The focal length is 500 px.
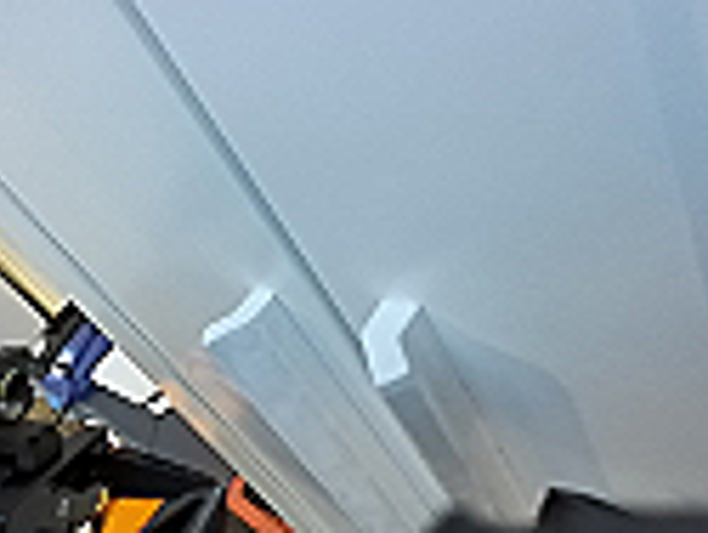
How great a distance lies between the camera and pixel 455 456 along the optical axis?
0.154m

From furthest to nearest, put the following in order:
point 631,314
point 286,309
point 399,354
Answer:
point 286,309, point 399,354, point 631,314

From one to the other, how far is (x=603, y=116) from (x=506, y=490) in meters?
0.146

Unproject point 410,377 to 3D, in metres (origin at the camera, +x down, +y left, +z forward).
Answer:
(0.029, -0.014, 0.130)

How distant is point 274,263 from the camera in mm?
176

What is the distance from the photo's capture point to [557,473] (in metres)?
0.168

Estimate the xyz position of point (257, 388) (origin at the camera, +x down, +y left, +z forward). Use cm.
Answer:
(4.9, 3.9, 19.7)

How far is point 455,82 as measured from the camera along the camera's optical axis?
0.093 m

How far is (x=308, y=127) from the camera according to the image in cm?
12.0

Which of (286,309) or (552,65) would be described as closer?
(552,65)

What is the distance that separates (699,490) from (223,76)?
162mm

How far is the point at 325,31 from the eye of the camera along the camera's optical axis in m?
0.100

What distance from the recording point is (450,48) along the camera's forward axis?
89 millimetres

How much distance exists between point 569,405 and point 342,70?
106 mm

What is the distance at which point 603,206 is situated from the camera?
0.096 metres

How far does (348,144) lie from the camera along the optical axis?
11.8 centimetres

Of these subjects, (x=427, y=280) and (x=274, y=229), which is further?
(x=274, y=229)

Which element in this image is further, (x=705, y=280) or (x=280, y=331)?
(x=280, y=331)

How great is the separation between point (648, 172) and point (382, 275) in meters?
0.072

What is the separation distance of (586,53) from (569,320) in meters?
0.061

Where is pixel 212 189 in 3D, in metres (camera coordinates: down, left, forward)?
(-0.026, 0.049, 0.167)

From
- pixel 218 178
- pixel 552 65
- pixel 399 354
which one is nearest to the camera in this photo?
pixel 552 65
